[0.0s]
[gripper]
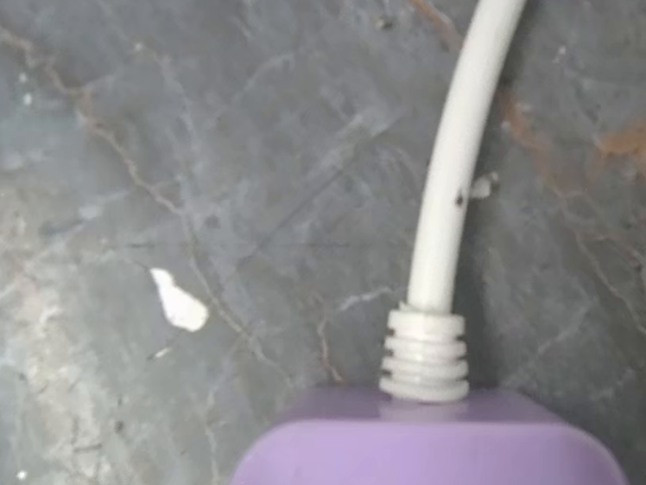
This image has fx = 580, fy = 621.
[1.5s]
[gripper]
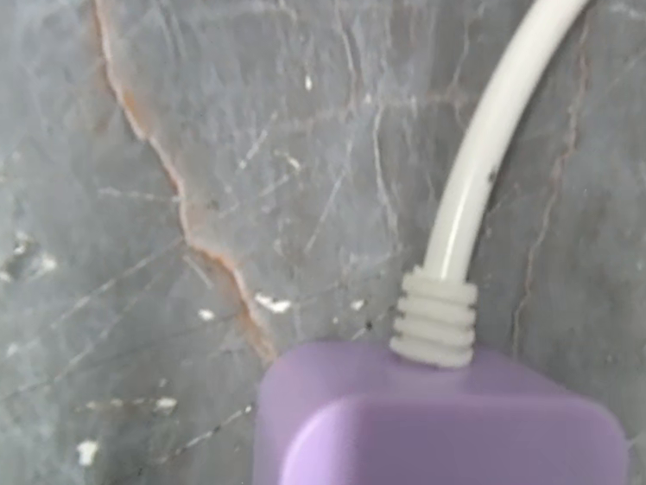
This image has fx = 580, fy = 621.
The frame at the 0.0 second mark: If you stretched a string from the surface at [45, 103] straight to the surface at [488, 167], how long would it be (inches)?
~2.9 in.
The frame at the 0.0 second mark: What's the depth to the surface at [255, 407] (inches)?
~3.8 in.
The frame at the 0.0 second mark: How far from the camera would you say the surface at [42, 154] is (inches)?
~4.1 in.
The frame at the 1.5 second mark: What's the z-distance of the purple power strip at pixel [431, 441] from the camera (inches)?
~2.7 in.
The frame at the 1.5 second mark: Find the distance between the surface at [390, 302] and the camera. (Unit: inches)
~3.9 in.
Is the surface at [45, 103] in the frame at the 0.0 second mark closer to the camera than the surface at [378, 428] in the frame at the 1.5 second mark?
No.
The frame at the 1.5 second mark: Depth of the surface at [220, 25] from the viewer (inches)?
~3.7 in.
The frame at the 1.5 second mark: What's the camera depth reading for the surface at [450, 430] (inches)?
~2.7 in.
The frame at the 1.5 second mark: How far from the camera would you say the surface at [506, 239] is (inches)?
~4.0 in.
